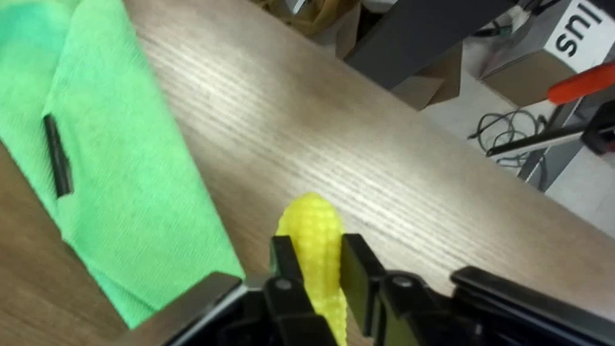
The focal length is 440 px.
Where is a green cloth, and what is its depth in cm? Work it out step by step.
Pixel: (43, 56)
Endpoints: (23, 172), (155, 82)
Size in pixels = √((155 - 23)² + (172 - 82)²) = 160 px
Real size ≈ 10.1 cm
Depth = focal length · real size / size in pixels = 440 · 10.1 / 160 = 27.8 cm
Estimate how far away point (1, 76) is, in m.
0.275
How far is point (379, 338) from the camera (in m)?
0.133
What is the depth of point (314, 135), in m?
0.319
